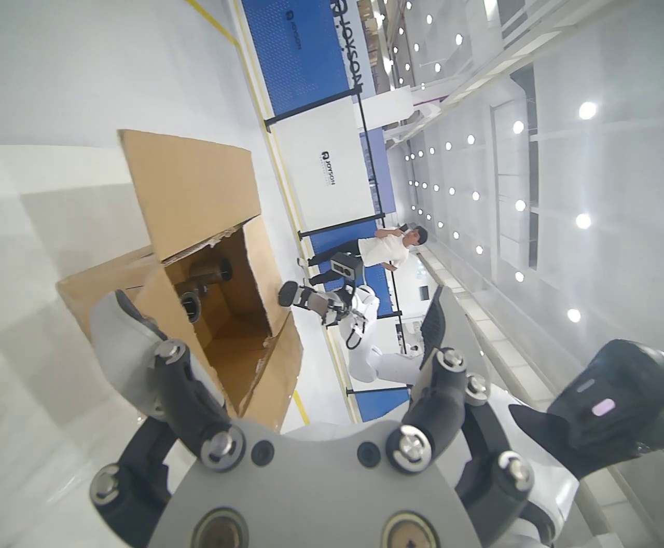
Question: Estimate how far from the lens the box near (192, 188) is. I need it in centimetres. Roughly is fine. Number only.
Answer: 29

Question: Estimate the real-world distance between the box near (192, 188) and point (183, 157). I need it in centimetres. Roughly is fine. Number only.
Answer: 3

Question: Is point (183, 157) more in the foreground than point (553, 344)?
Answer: Yes

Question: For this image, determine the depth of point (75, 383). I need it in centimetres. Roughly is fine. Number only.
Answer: 28

